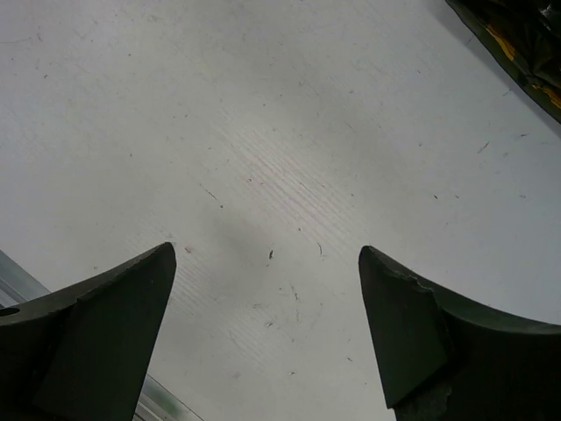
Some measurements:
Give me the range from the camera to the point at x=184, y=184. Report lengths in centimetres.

29.9 cm.

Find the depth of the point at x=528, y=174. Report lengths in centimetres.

33.0 cm.

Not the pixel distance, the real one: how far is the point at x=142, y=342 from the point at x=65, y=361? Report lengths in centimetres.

4.3 cm.

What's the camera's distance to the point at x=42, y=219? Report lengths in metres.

0.287 m.

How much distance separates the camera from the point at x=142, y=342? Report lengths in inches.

4.4 in.

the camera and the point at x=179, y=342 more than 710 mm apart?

Nope.

